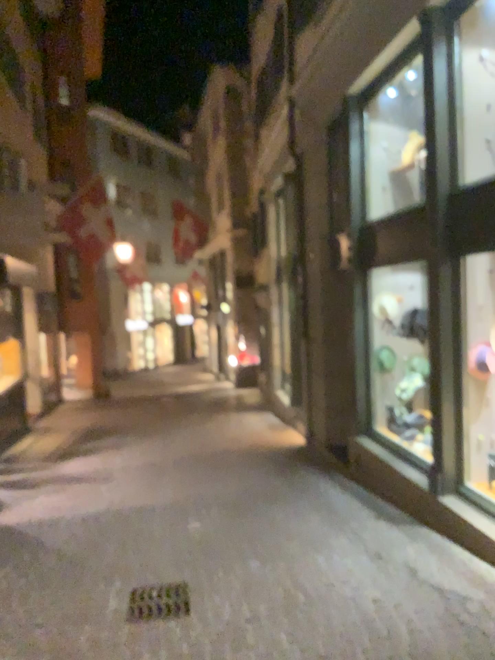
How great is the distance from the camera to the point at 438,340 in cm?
449

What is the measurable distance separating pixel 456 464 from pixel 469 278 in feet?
4.89

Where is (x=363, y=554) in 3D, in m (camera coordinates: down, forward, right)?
(1.66, 4.01, 0.84)

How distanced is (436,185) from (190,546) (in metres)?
3.40

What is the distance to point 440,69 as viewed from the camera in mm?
4391

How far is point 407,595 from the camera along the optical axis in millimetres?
3352

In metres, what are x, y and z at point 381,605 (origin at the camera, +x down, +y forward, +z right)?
(1.64, 3.24, 0.78)

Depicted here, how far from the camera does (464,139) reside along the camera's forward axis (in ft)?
14.5

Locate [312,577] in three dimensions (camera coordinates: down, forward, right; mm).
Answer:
(1672, 3678, 430)

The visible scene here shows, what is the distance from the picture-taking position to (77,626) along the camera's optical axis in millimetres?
3240

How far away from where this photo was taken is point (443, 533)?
14.1 feet

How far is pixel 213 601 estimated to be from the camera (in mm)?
3453

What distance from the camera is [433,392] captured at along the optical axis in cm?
459

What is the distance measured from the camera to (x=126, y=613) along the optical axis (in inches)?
132
